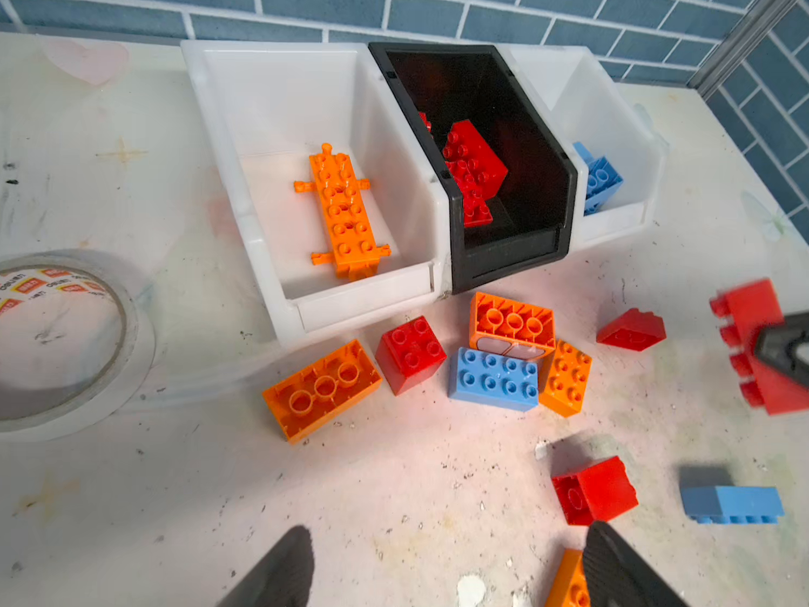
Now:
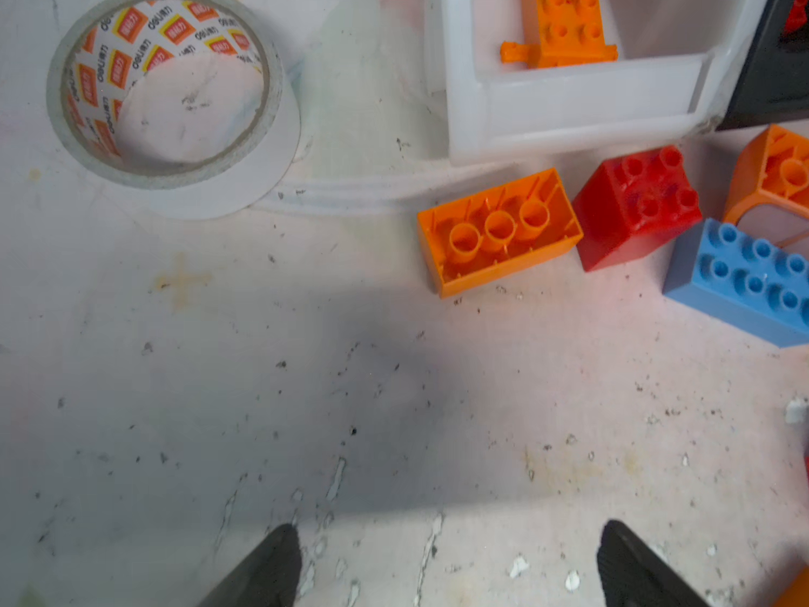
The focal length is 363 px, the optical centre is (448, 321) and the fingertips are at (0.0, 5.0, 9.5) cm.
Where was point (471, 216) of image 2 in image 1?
[304, 380]
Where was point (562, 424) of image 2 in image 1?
[397, 509]
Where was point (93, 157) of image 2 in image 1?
out of view
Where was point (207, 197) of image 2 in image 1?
[72, 420]
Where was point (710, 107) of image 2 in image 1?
[441, 287]
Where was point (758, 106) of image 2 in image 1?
[469, 280]
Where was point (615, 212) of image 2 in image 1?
[395, 363]
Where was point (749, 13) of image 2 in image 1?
[442, 241]
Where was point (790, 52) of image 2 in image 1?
[475, 252]
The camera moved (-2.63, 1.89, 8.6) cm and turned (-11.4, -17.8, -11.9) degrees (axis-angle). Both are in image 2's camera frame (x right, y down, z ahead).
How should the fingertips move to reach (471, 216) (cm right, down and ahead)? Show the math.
In image 1: (304, 380)
Lens distortion: small, but non-square pixels can throw off triangulation
Depth by eye ≈ 15.9 cm
Right of the camera ≈ 1.0 cm
Down from the camera ≈ -4.3 cm
From the fingertips = (right, down, depth) − fingertips = (1.0, -4.3, 15.9) − (0.0, 5.0, 9.5) = (1.0, -9.3, 6.4) cm
Would the fingertips close on that exact spot? no
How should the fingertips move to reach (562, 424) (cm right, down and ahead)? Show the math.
In image 1: (397, 509)
Lens distortion: small
Without the rotation = (397, 509) rotated by (11.4, 17.8, 11.9) degrees = (482, 422)
Parallax in x = 482 − 562 = -80 px
Pixels from centre = 482 − 448 = 34 px
Depth = (focal length × move right − pixels from centre × move ahead) / parallax = (363 × (-2.63) − 34 × 8.6) / (-80) = (-954.69 − 292.4) / (-80) = -1247.09 / (-80) = 15.6 cm
Right of the camera ≈ 4.9 cm
Down from the camera ≈ 4.1 cm
From the fingertips = (right, down, depth) − fingertips = (4.9, 4.1, 15.6) − (0.0, 5.0, 9.5) = (4.9, -0.9, 6.1) cm
Would the fingertips close on that exact spot? no
